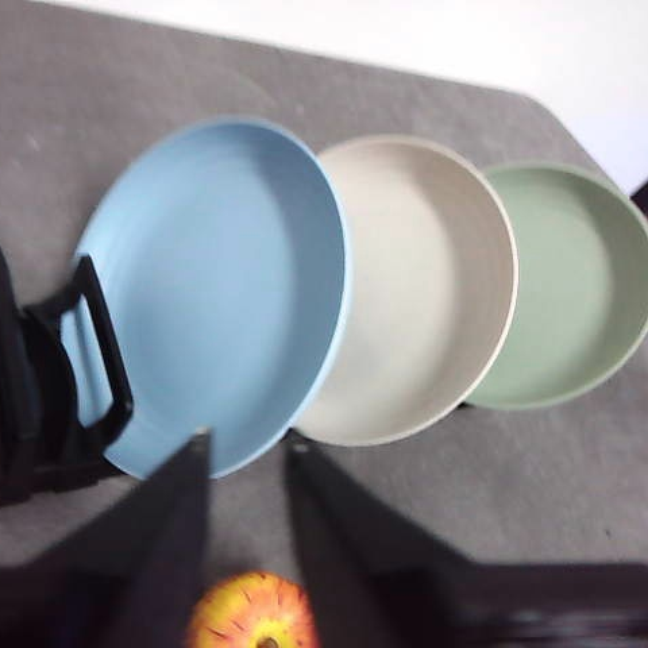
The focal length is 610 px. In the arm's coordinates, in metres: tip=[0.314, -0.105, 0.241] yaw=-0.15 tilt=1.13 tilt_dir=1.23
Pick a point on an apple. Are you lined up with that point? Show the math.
Apple: pixel (255, 608)
Going straight down, the gripper lands: below the picture
Gap right in the picture ≈ 0.070 m
Gap up in the picture ≈ 0.025 m
Picture right, in the arm's axes = (cos(yaw), sin(yaw)) = (cos(-0.15), sin(-0.15)) = (0.989, -0.149)
Picture up, in the arm's axes = (-sin(yaw), cos(yaw)) = (0.149, 0.989)
Move = gap right × picture right + gap up × picture up = 0.070 × (0.989, -0.149) + 0.025 × (0.149, 0.989) = (0.073, 0.014) m
Goal = tip + move = (0.314, -0.105) + (0.073, 0.014) = (0.387, -0.091) m
Distance to move = √(0.073² + 0.014²) = 0.074 m
Lined up (within 0.02 m)? 0.074 ≥ 0.02, so no
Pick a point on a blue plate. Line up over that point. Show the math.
Blue plate: pixel (216, 242)
Going straight down, the gripper lands: below the picture
Gap right in the picture ≈ 0.025 m
Gap up in the picture ≈ 0.207 m
Picture right, in the arm's axes = (cos(yaw), sin(yaw)) = (cos(-0.15), sin(-0.15)) = (0.989, -0.149)
Picture up, in the arm's axes = (-sin(yaw), cos(yaw)) = (0.149, 0.989)
Move = gap right × picture right + gap up × picture up = 0.025 × (0.989, -0.149) + 0.207 × (0.149, 0.989) = (0.056, 0.201) m
Goal = tip + move = (0.314, -0.105) + (0.056, 0.201) = (0.370, 0.096) m
Distance to move = √(0.056² + 0.201²) = 0.209 m
Lined up before moving (within 0.02 m)? 0.209 ≥ 0.02, so no
